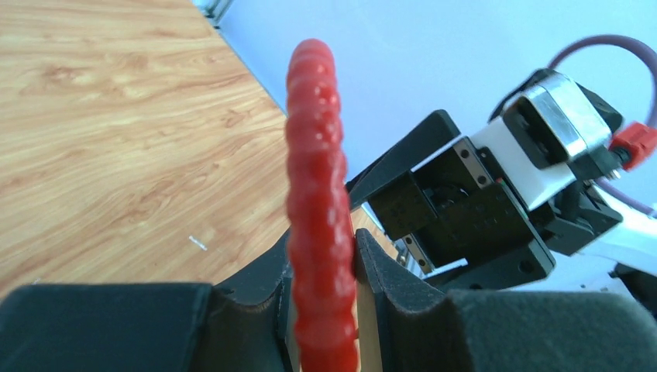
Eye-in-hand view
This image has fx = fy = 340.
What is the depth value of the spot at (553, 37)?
0.584 m
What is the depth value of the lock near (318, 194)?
0.096 m
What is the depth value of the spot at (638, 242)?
0.313 m
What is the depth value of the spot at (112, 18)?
0.500 m
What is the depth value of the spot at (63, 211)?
0.322 m
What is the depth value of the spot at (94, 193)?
0.352 m
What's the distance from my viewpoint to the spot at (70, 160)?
0.351 m
